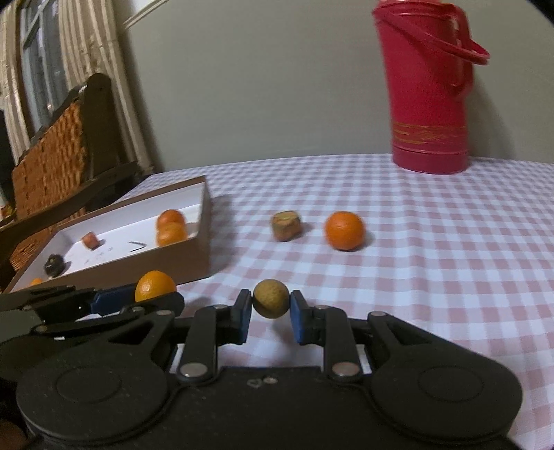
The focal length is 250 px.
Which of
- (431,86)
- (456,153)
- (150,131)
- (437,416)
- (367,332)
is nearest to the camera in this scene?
(437,416)

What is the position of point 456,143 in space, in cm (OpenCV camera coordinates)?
(29.8, -14.6, 31.7)

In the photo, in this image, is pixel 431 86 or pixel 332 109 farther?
pixel 332 109

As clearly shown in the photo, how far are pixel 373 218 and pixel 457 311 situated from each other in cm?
15.4

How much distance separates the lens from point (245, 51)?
490 millimetres

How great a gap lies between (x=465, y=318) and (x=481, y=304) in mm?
22

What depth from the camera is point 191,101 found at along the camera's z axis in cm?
61.3

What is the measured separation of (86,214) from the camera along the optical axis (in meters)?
0.39

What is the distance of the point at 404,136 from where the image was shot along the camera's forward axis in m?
0.37

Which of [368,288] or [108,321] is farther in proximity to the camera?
[368,288]

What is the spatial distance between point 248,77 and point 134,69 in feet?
1.38

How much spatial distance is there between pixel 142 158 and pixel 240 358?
0.76 metres

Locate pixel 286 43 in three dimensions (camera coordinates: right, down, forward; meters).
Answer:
(0.035, -0.415, 0.450)

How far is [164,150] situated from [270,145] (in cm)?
36.7

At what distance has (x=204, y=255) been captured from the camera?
0.24 meters

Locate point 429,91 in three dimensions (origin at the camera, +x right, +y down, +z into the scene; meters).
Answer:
(0.237, -0.213, 0.290)

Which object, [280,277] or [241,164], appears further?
[241,164]

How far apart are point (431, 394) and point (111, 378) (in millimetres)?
74

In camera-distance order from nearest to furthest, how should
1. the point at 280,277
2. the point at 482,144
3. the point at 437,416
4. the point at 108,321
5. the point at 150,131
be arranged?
the point at 437,416 → the point at 108,321 → the point at 280,277 → the point at 482,144 → the point at 150,131

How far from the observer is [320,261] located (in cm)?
23.4

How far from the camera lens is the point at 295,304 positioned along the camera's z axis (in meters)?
0.12

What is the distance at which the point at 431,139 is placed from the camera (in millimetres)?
328

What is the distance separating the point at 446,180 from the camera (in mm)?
322
